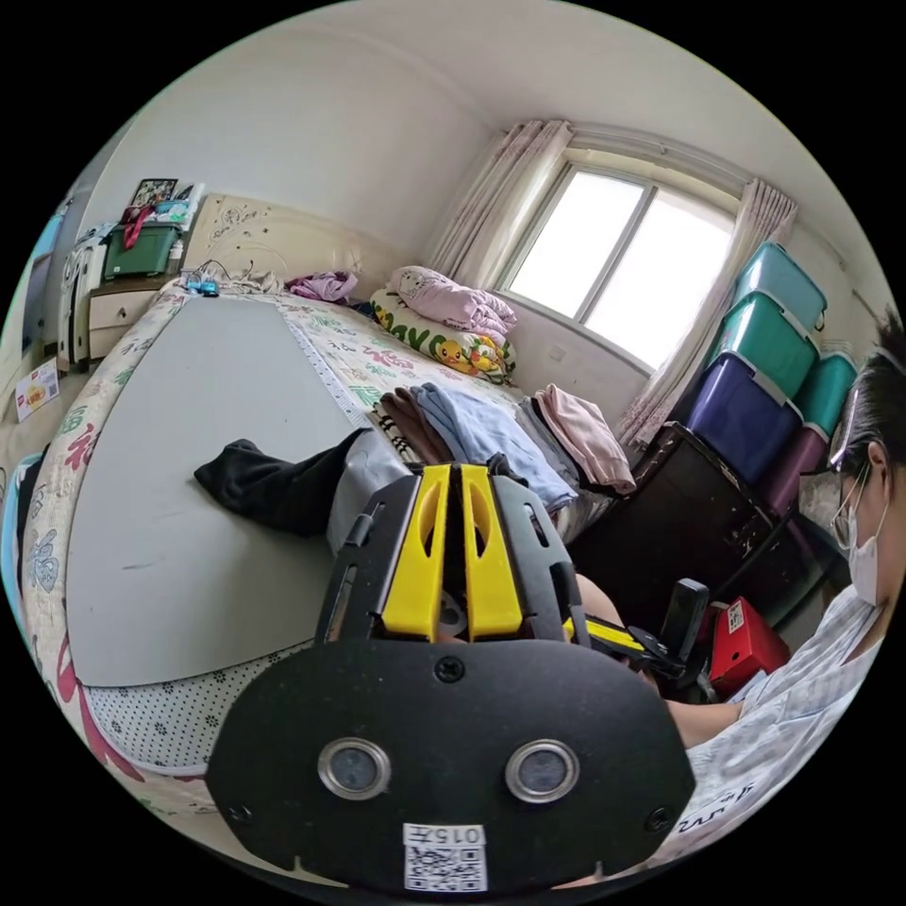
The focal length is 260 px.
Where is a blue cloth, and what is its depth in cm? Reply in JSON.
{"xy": [473, 429], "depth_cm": 59.9}
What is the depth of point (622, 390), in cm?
151.4
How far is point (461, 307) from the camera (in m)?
1.365
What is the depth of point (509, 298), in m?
1.912
